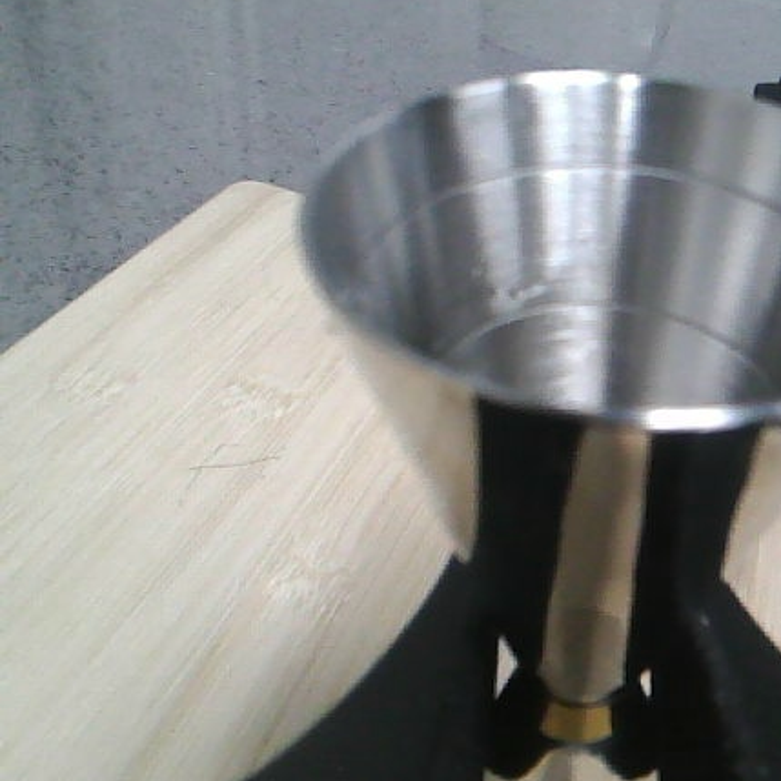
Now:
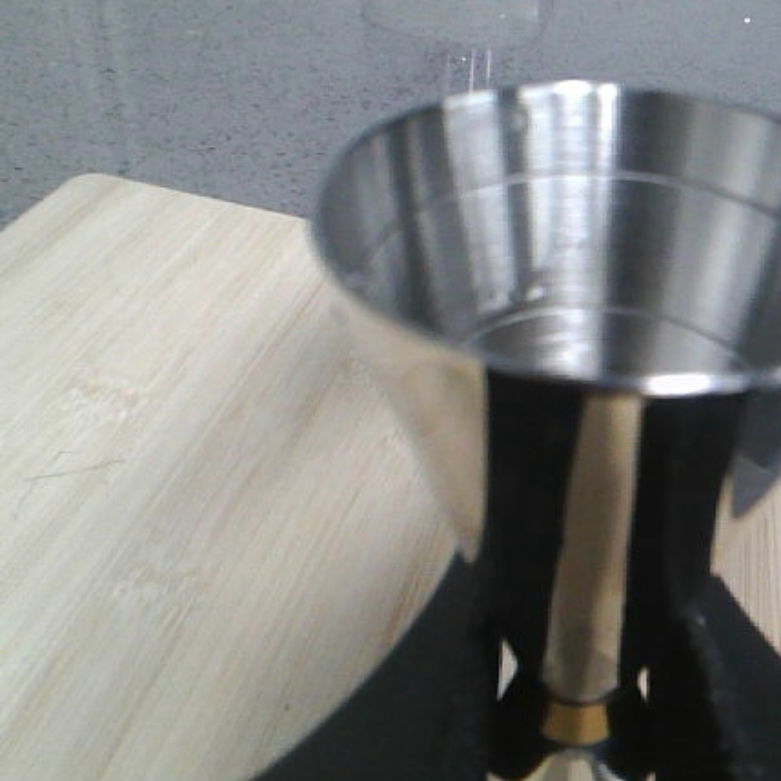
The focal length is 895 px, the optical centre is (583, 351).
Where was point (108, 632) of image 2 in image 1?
[264, 622]
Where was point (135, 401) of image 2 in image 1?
[290, 401]
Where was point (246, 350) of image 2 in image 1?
hidden
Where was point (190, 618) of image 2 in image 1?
[339, 615]
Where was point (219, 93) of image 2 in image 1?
[361, 109]
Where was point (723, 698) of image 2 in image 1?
on the gripper
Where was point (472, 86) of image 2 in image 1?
hidden
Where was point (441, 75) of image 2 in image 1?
hidden
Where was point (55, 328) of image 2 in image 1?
[218, 326]
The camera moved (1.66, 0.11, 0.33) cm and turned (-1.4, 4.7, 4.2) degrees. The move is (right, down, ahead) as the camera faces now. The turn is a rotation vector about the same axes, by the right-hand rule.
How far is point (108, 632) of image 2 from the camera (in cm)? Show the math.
Same point in image 1: (264, 622)
Lens distortion: small
Corrected for the turn = (264, 622) rotated by (1.4, -4.7, -4.2) degrees = (202, 633)
Shift in x = 202 − 108 = 94 px
Pixels from centre = 202 − 583 = -381 px
Depth = (focal length × move right − pixels from centre × move ahead) / shift = (895 × 1.66 − (-381) × 0.33) / 94 = (1485.7 − (-125.73)) / 94 = 1611.43 / 94 = 17.1 cm
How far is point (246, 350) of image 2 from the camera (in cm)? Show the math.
Same point in image 1: hidden, so can't triangulate
Depth ≈ 24.9 cm
